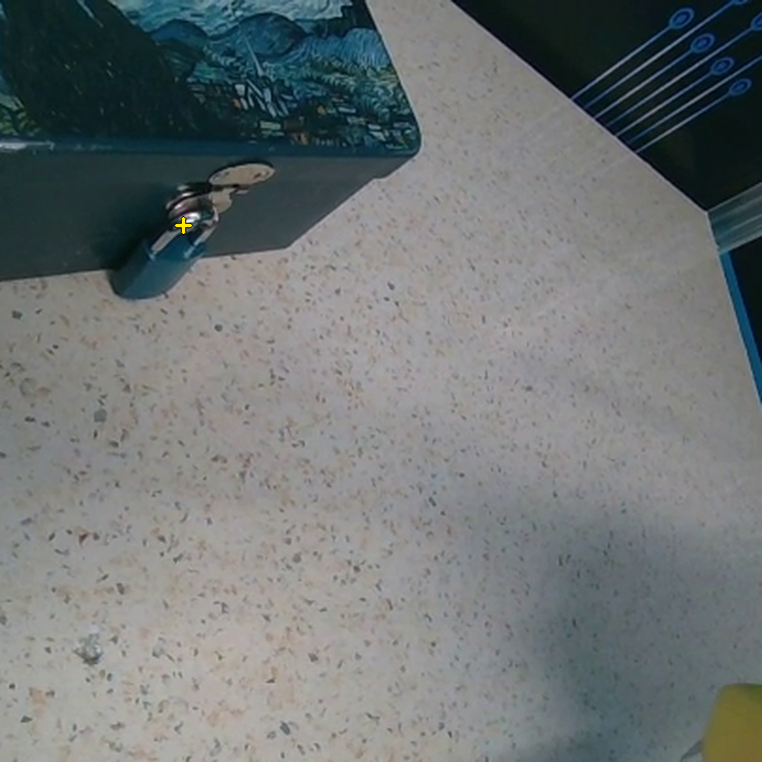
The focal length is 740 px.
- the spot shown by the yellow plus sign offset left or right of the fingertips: Left 2 inches.
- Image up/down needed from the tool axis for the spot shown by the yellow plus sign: Up.
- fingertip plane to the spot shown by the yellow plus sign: 6 inches.
